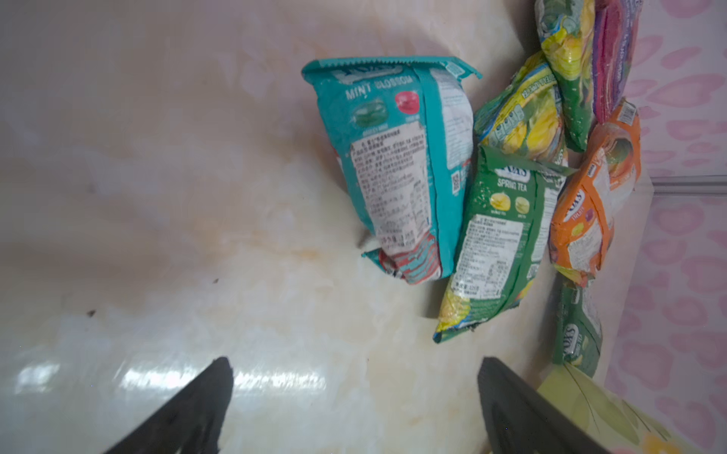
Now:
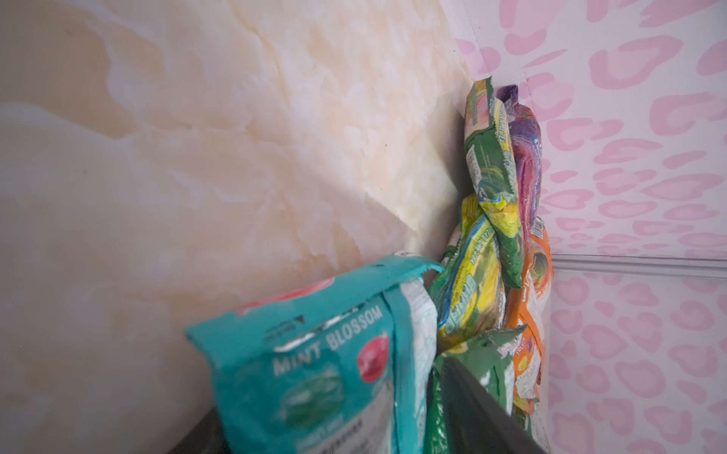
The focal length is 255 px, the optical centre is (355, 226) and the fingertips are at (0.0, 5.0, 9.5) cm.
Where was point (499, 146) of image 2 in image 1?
out of view
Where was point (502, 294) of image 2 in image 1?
[562, 156]
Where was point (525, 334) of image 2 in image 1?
[585, 204]
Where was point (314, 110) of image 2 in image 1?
out of view
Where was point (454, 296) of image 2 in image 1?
[499, 116]
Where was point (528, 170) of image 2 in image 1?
[612, 24]
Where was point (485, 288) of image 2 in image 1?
[536, 127]
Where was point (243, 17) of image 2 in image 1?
out of view
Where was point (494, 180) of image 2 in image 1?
[555, 9]
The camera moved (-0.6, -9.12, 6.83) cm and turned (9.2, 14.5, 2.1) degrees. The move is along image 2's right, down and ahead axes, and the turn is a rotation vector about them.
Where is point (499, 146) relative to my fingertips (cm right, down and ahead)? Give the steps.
In image 1: out of view, so can't triangulate
Depth ~ 18.7 cm
Right of the camera ~ 10.6 cm
Down from the camera ~ -5.5 cm
Offset = (right, down, depth) - fingertips = (10.6, -5.5, 18.7) - (0.0, 5.0, 9.5) = (10.6, -10.5, 9.2) cm
Would closing now pinch that exact spot? no
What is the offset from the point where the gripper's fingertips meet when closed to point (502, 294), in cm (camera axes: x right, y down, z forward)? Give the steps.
In image 1: (562, 156)
Lens distortion: small, but non-square pixels can throw off triangulation
Depth ~ 25.4 cm
Right of the camera ~ 14.7 cm
Down from the camera ~ 6.4 cm
Offset = (right, down, depth) - fingertips = (14.7, 6.4, 25.4) - (0.0, 5.0, 9.5) = (14.7, 1.4, 15.9) cm
Would closing now pinch that exact spot? no
